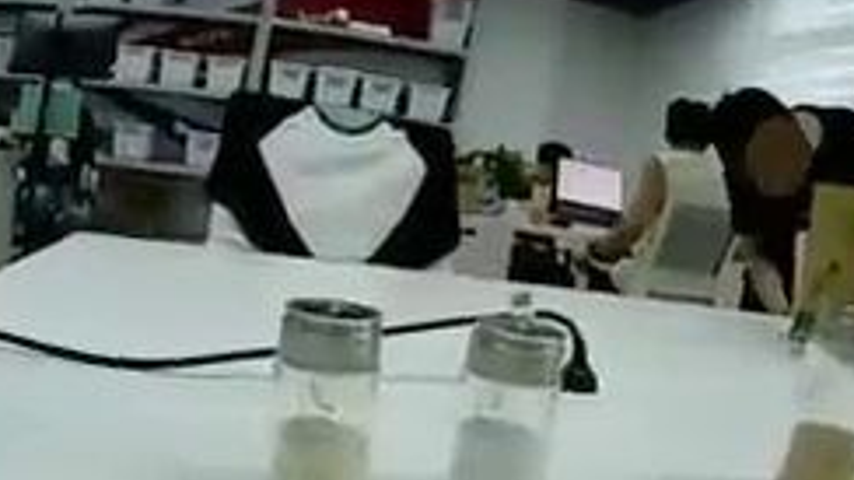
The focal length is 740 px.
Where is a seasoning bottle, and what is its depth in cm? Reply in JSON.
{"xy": [327, 338], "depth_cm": 28.7}
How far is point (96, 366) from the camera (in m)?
0.427
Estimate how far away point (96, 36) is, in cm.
292.0
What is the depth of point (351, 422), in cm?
29.9
